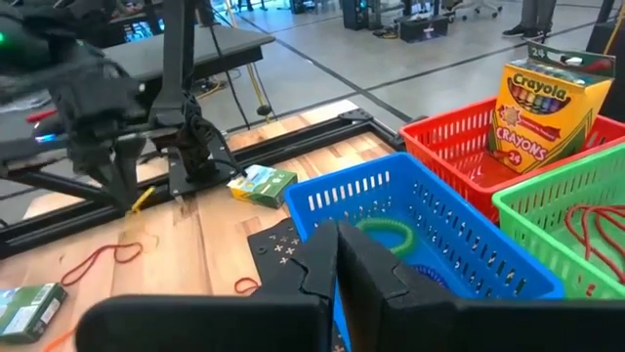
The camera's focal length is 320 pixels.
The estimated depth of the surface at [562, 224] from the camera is 0.248 metres.
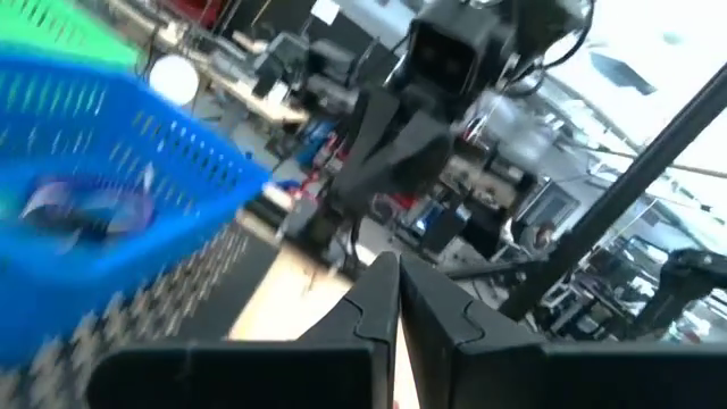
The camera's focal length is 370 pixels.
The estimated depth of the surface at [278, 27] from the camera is 4.253 metres.
